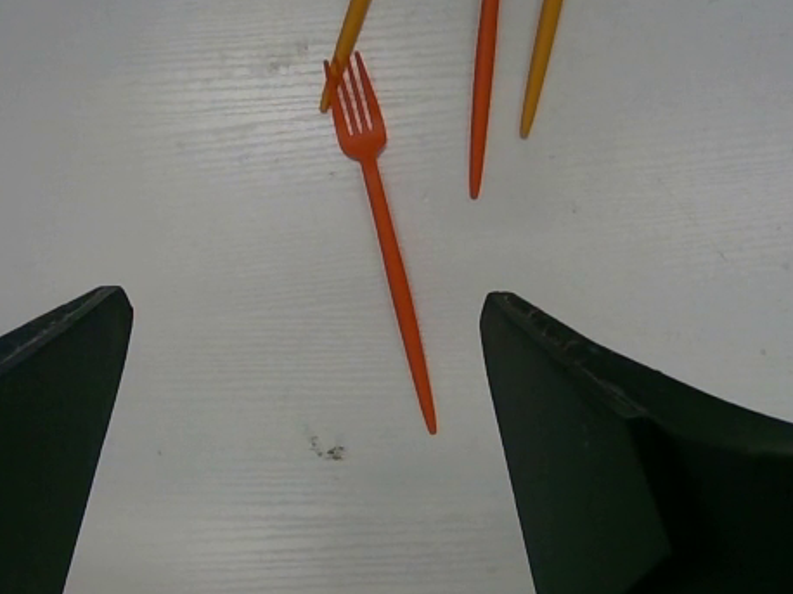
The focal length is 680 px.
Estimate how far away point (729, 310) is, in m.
0.295
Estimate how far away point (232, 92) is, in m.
0.328
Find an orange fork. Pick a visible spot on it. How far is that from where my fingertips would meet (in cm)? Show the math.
Where the fingertips would meet: pixel (302, 305), depth ≈ 14.9 cm
Orange fork: pixel (357, 113), depth ≈ 31.7 cm
Forward = object depth − fingertip depth = 31.7 − 14.9 = 16.8 cm
Right of the fingertips ≈ 1.9 cm
Down from the fingertips ≈ -7.1 cm
Distance = √(forward² + right² + down²) = √(16.8² + 1.9² + (-7.1)²) = 18.3 cm
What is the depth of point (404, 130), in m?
0.317
